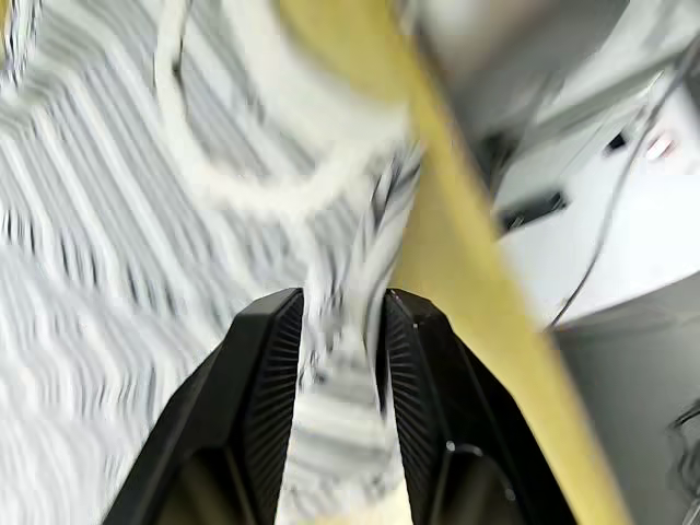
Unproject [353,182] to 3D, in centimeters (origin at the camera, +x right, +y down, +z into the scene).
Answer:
(0.0, -3.9, 13.0)

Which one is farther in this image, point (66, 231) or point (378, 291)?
point (66, 231)

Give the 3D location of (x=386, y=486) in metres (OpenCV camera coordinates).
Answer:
(0.013, 0.081, 0.131)

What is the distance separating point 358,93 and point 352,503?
0.167 m

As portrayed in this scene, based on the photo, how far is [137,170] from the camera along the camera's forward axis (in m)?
0.168

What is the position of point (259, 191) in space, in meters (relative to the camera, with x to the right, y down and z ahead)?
(-0.042, -0.040, 0.147)

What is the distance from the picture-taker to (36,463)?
19.9 centimetres

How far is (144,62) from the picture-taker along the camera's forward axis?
0.165 metres

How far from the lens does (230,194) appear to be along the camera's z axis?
152 millimetres

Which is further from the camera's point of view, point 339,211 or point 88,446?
point 88,446

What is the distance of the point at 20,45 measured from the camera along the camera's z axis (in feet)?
0.603

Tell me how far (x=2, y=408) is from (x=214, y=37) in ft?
0.841

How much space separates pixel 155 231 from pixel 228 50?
92mm

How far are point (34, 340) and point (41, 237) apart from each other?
62 mm

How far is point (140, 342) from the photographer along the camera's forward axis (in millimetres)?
171

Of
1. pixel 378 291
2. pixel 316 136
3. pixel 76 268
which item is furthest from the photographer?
pixel 76 268

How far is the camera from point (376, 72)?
13.5 cm

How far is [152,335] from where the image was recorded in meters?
0.168

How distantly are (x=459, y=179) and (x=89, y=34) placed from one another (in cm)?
20.9

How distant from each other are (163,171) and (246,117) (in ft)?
0.166

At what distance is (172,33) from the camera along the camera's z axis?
161mm

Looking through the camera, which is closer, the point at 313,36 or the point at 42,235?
the point at 313,36

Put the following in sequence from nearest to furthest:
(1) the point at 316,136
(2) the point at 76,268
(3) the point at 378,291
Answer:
(3) the point at 378,291, (1) the point at 316,136, (2) the point at 76,268
